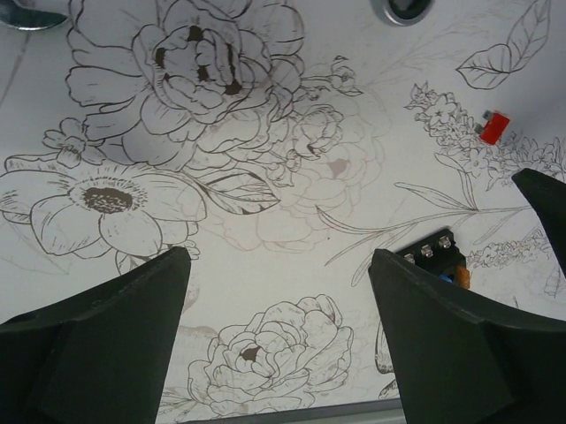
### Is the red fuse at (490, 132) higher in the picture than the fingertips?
Yes.

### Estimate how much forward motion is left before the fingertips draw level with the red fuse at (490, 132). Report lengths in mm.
106 mm.

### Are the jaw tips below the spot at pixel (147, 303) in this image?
No.

